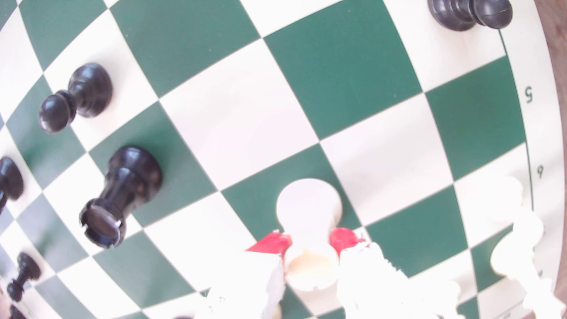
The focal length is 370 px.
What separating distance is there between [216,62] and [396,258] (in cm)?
9.8

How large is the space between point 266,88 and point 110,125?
5.5cm

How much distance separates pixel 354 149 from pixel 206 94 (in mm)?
49

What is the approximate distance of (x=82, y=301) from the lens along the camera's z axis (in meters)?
0.15

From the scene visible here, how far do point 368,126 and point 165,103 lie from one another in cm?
6.4

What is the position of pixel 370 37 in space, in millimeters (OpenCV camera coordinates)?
(21, -38, 99)

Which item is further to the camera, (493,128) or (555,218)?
(555,218)

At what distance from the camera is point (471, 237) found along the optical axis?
0.13m

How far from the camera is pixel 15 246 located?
13.3 centimetres

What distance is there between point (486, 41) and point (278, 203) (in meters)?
0.09

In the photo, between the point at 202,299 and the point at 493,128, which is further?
the point at 202,299

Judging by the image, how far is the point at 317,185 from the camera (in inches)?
4.60

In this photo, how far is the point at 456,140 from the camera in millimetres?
115

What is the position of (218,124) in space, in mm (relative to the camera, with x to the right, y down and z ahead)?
(-24, -13, 110)

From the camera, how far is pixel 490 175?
0.399ft

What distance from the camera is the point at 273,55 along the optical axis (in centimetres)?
10.1

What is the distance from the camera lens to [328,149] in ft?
0.38

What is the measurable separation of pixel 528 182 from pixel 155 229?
5.97 inches

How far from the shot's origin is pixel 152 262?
134 mm

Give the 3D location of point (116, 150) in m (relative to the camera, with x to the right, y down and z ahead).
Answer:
(-0.062, -0.006, 0.111)

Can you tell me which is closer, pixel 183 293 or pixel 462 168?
pixel 462 168
